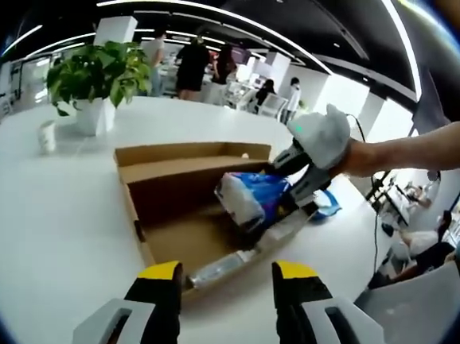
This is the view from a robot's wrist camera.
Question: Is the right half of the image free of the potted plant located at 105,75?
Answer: Yes

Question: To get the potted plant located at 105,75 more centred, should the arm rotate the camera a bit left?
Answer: Yes

